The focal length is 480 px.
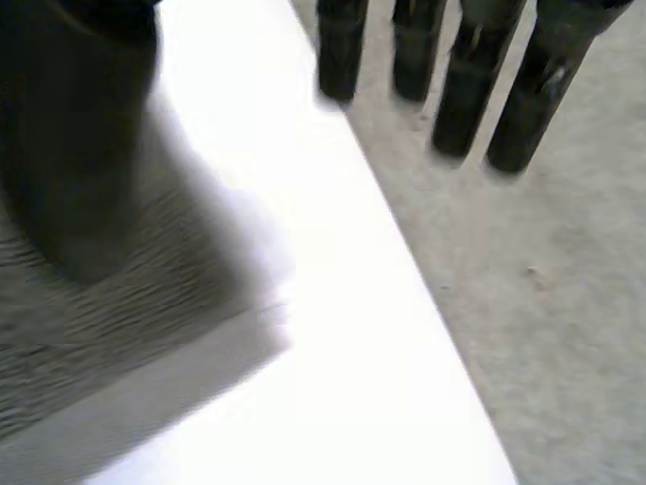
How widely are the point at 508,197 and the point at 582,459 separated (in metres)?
0.296

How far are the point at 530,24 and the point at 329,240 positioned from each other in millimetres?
295

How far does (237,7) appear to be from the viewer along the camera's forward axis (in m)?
0.422

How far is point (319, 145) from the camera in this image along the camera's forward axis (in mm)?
449

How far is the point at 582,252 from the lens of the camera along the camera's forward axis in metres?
0.474

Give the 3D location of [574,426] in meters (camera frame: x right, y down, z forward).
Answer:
(0.271, 0.199, 0.505)

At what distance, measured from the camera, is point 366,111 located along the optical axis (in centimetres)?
54.1

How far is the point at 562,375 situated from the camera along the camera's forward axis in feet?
1.644

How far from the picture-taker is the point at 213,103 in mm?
339

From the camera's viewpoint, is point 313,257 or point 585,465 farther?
point 585,465

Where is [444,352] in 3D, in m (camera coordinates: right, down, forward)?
(0.133, 0.121, 0.516)

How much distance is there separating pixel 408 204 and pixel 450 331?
153 mm

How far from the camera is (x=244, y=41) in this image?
406 mm

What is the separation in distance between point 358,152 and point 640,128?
27.2 centimetres

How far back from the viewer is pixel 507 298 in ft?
1.677

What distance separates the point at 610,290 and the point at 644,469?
19.4 centimetres

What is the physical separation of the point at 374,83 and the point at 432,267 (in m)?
0.217

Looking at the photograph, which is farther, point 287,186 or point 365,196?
point 365,196

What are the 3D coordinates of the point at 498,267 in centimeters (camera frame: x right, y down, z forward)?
(18.9, 2.7, 51.0)

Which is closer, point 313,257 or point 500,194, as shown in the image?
point 313,257

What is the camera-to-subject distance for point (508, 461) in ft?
1.768
